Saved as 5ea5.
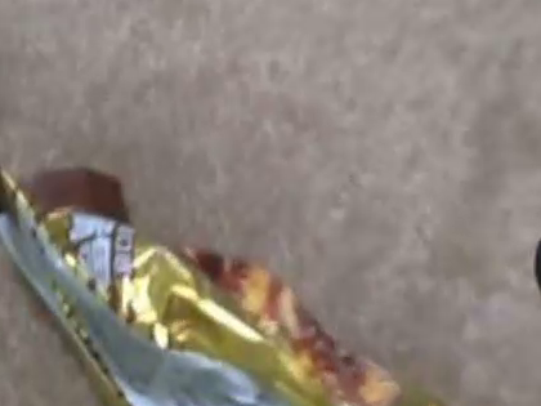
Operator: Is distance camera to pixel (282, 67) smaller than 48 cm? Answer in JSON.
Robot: {"value": true}
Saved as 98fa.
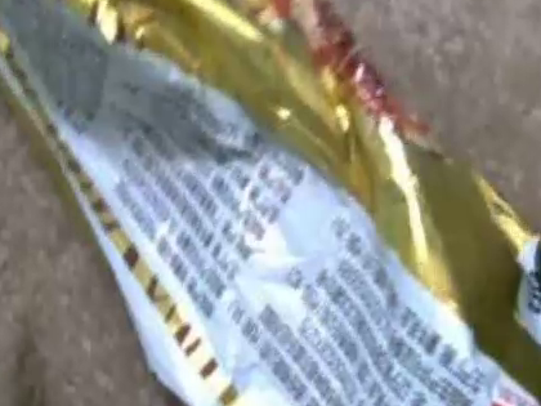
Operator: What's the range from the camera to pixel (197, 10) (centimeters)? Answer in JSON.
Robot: {"value_cm": 12.5}
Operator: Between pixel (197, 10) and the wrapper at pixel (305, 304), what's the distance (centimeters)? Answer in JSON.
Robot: {"value_cm": 4.8}
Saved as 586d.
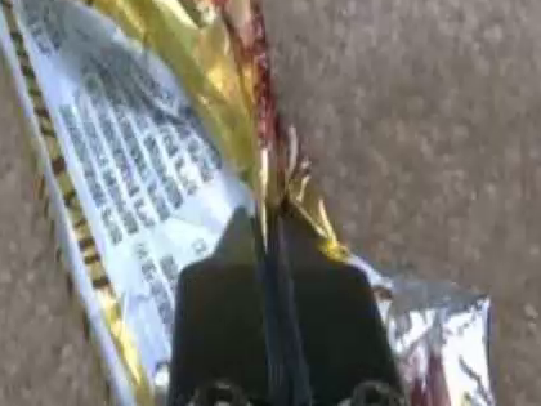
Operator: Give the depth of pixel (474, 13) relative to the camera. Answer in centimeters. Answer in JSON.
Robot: {"value_cm": 16.2}
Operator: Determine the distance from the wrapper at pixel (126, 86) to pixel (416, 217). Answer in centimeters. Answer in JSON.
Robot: {"value_cm": 6.9}
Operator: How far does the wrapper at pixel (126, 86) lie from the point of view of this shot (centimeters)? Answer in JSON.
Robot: {"value_cm": 14.1}
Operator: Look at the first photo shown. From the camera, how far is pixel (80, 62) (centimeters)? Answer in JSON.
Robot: {"value_cm": 28.0}
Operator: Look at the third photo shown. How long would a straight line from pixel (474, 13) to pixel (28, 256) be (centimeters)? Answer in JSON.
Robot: {"value_cm": 11.7}
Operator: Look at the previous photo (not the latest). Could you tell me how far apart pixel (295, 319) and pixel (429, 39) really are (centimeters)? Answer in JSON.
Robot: {"value_cm": 7.1}
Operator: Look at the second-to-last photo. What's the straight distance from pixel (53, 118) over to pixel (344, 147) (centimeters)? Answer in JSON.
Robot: {"value_cm": 6.5}
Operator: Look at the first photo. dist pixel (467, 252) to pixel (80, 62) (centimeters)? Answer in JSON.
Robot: {"value_cm": 17.5}
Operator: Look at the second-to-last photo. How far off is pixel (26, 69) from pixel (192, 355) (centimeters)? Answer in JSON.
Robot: {"value_cm": 6.2}
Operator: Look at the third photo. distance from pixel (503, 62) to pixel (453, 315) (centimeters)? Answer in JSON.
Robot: {"value_cm": 5.9}
